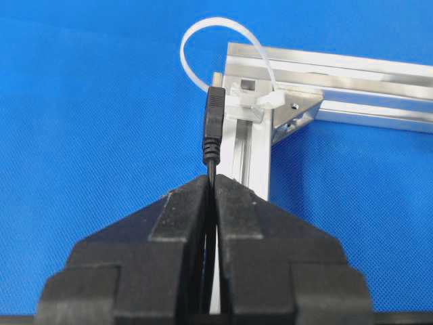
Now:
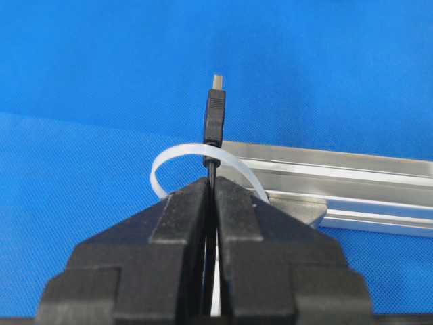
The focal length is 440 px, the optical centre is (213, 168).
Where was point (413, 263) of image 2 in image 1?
[395, 150]
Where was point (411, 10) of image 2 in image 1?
out of view
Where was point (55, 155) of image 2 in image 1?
[90, 61]
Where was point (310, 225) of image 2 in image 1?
[309, 110]
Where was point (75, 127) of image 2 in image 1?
[106, 39]
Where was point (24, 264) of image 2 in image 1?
[68, 141]
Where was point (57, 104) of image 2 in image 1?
[90, 21]
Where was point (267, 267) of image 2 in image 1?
on the gripper
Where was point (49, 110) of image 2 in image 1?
[83, 26]
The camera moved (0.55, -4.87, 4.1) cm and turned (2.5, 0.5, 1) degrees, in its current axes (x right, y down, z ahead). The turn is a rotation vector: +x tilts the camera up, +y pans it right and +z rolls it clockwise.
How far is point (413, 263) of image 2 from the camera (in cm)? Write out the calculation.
Match in image 1: (395, 150)
Lens distortion: small
With the camera's turn undone = (395, 150) rotated by (-2.5, -0.5, -1) degrees = (390, 166)
Disparity in y = 166 - 263 = -97 px
Pixels from centre = 166 - 168 = -2 px
Depth = (focal length * move down - pixels from centre * move ahead) / disparity = (440 * (-4.87) - (-2) * 4.1) / (-97) = (-2142.8 - (-8.2)) / (-97) = -2134.6 / (-97) = 22.0 cm
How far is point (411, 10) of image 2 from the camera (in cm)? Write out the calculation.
Match in image 1: out of view, so can't triangulate
Depth ≈ 35.1 cm
